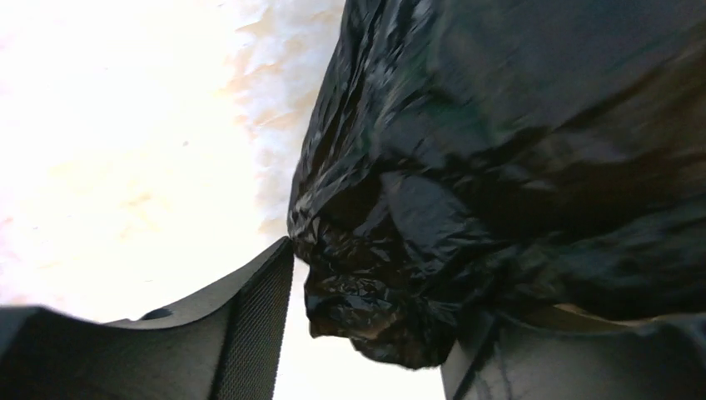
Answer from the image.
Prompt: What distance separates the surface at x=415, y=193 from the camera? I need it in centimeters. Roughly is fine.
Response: Approximately 11 centimeters

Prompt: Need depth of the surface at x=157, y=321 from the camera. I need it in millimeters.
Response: Approximately 66 millimeters

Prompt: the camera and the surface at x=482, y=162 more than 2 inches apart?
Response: Yes

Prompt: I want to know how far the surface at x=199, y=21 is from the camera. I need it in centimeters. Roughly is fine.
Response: Approximately 23 centimeters

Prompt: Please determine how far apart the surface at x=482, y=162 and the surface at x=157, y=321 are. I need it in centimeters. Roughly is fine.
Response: Approximately 8 centimeters

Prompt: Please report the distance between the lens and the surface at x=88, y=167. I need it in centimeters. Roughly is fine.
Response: Approximately 23 centimeters

